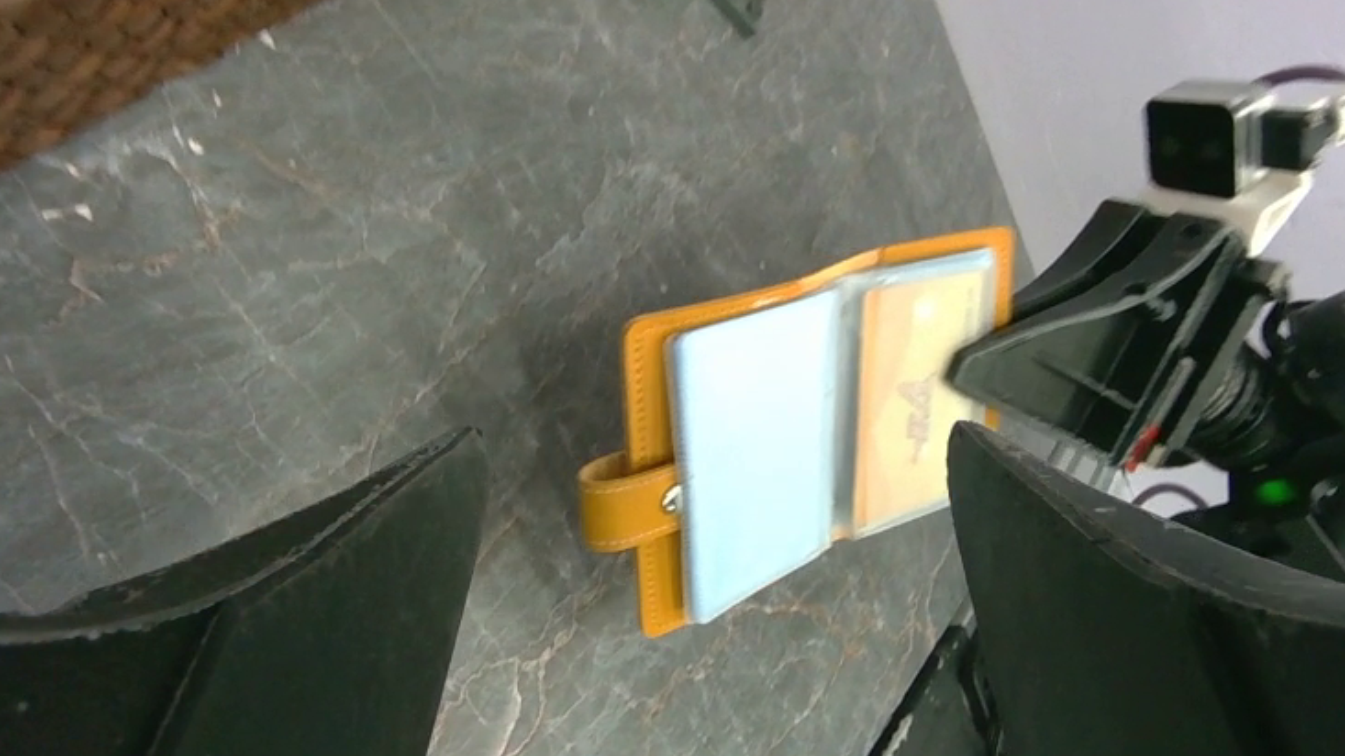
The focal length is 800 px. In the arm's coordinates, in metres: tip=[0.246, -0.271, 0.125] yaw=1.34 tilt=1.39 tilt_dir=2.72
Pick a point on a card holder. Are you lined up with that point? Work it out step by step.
Card holder: pixel (635, 500)
Where the gripper would land if lowered vertically: (418, 530)
Gap right in the image ≈ 0.032 m
Gap up in the image ≈ 0.004 m
Image right, in the arm's axes = (cos(yaw), sin(yaw)) = (cos(1.34), sin(1.34)) = (0.229, 0.973)
Image up, in the arm's axes = (-sin(yaw), cos(yaw)) = (-0.973, 0.229)
Move = gap right × image right + gap up × image up = 0.032 × (0.229, 0.973) + 0.004 × (-0.973, 0.229) = (0.003, 0.032) m
Target = tip + move = (0.246, -0.271) + (0.003, 0.032) = (0.249, -0.239) m
Length of the move = √(0.003² + 0.032²) = 0.032 m
Lined up (within 0.02 m)? 0.032 ≥ 0.02, so no
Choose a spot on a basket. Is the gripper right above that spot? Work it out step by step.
Basket: pixel (57, 44)
Where the gripper would land if lowered vertically: (418, 530)
Gap right in the image ≈ -0.108 m
Gap up in the image ≈ 0.061 m
Image right, in the arm's axes = (cos(yaw), sin(yaw)) = (cos(1.34), sin(1.34)) = (0.229, 0.973)
Image up, in the arm's axes = (-sin(yaw), cos(yaw)) = (-0.973, 0.229)
Move = gap right × image right + gap up × image up = -0.108 × (0.229, 0.973) + 0.061 × (-0.973, 0.229) = (-0.084, -0.091) m
Target = tip + move = (0.246, -0.271) + (-0.084, -0.091) = (0.162, -0.362) m
Length of the move = √((-0.084)² + (-0.091)²) = 0.124 m
Lined up (within 0.02 m)? 0.124 ≥ 0.02, so no
